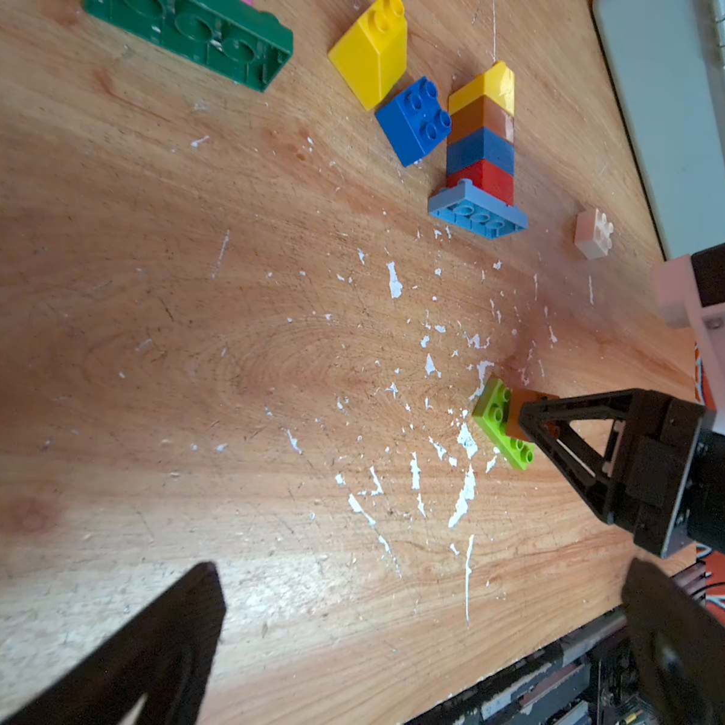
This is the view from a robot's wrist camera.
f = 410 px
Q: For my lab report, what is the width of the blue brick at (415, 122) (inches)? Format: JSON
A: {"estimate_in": 1.4}
